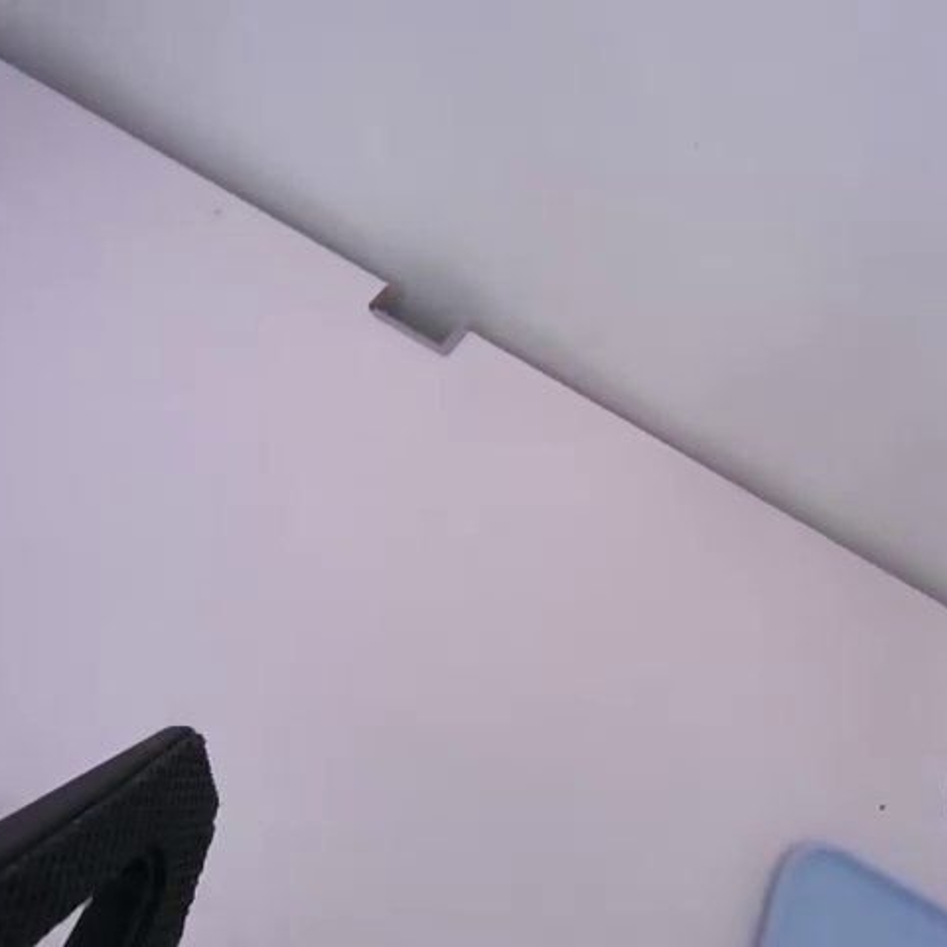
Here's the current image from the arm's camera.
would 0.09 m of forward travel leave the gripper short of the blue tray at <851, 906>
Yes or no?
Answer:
Yes
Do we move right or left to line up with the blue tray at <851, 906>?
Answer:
right
